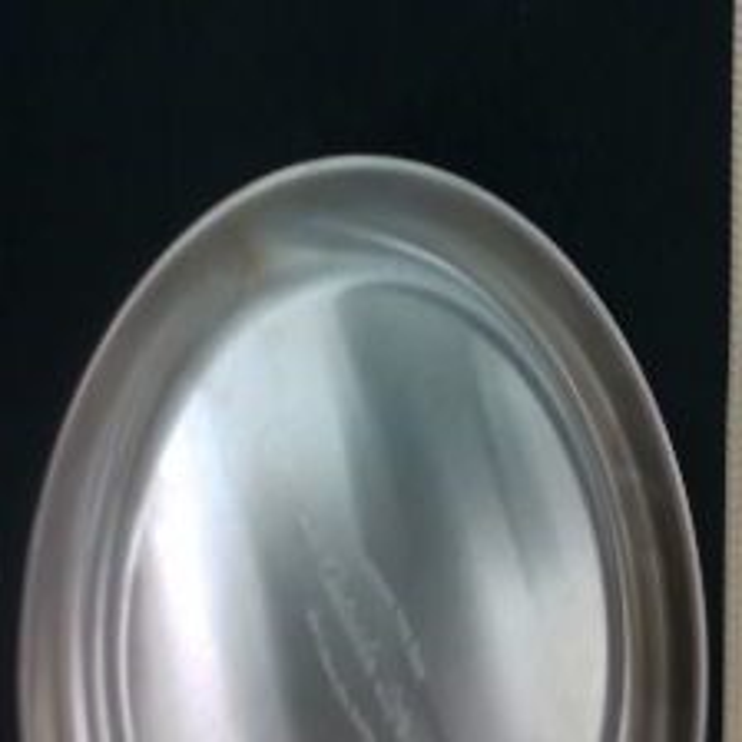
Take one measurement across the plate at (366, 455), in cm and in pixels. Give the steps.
True size ≈ 15.9 cm
Edge pixels: (57, 450), (670, 450)
Size in pixels = 670 − 57 = 613 px
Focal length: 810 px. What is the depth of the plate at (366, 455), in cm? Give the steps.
Depth = focal length × true size ÷ size in pixels = 810 × 15.9 ÷ 613 = 21.0 cm
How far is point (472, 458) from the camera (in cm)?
21.5
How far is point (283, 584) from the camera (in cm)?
21.4
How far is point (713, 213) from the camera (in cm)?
21.9
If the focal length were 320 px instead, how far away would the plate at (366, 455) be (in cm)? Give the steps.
Depth = focal length × true size ÷ size in pixels = 320 × 15.9 ÷ 613 = 8.3 cm
